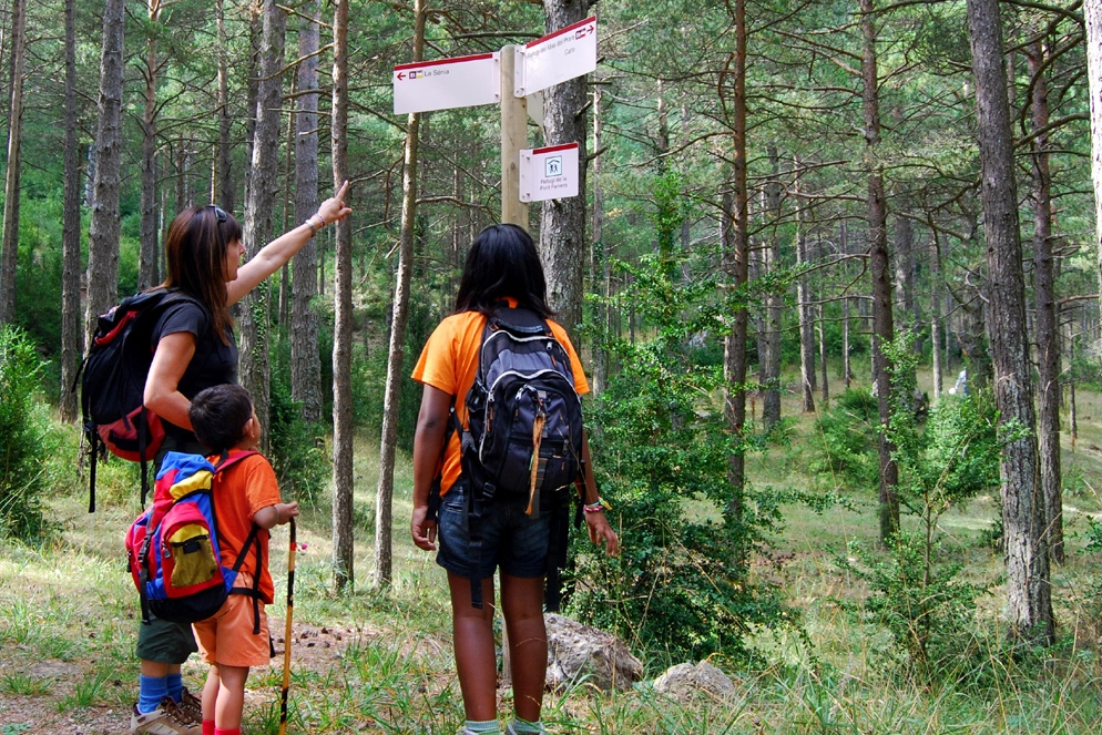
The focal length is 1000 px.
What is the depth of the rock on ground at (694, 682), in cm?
432.4
